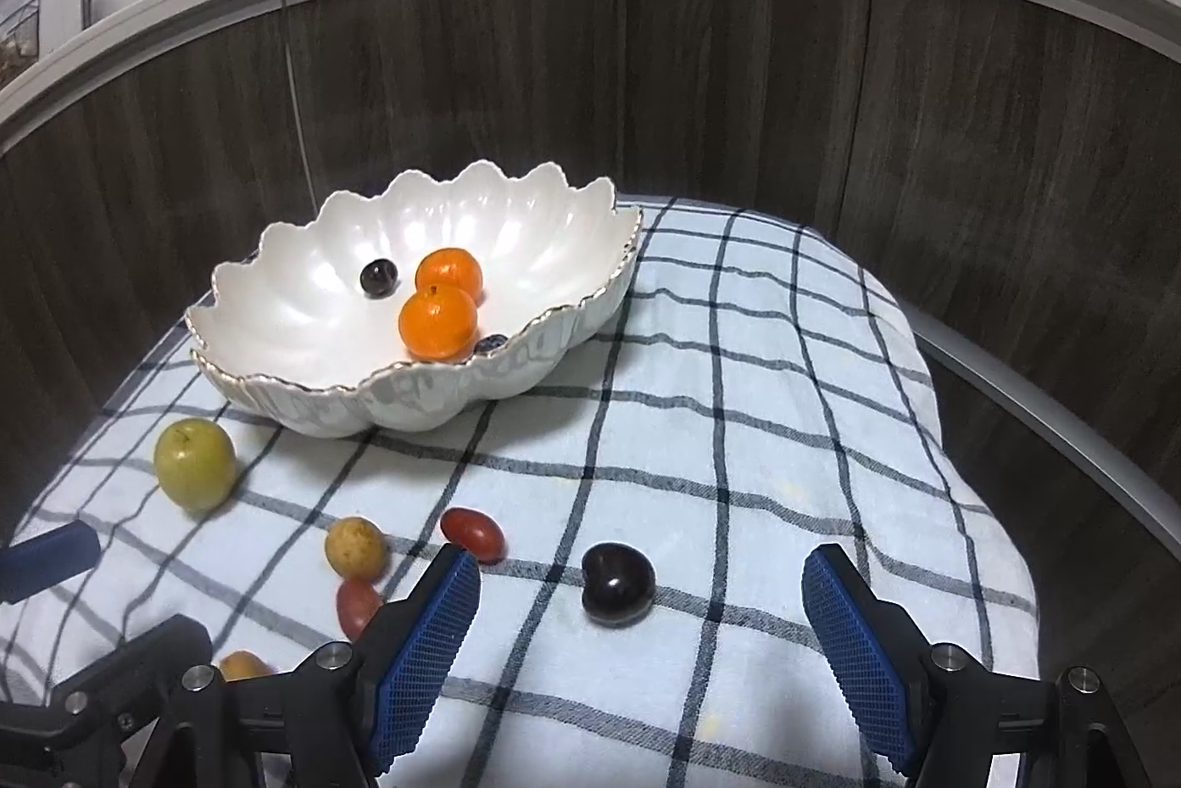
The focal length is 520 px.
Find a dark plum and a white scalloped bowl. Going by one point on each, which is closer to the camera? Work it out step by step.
Dark plum: pixel (619, 582), depth ~ 16.8 cm
White scalloped bowl: pixel (548, 338), depth ~ 21.1 cm
Compare the depths: 16.8 < 21.1
Closer: dark plum
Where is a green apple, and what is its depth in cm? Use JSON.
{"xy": [194, 462], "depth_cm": 17.9}
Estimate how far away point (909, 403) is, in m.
0.26
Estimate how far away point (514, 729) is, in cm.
14.3
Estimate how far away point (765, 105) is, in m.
0.48
